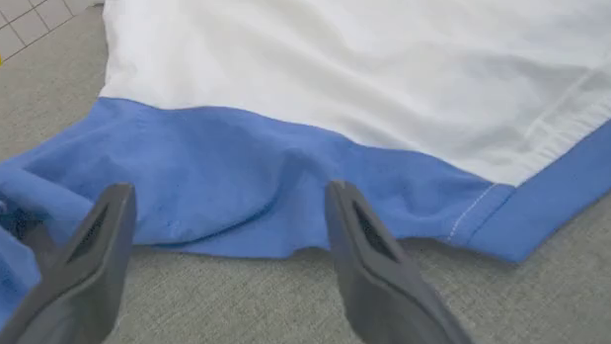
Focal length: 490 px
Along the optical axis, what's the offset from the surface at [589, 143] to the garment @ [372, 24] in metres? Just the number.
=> 0.049
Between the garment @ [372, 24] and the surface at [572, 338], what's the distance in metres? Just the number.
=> 0.162
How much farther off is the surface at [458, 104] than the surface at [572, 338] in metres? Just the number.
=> 0.049
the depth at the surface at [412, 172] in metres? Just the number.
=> 0.201
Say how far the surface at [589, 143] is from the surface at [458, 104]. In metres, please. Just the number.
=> 0.050
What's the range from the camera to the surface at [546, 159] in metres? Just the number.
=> 0.204
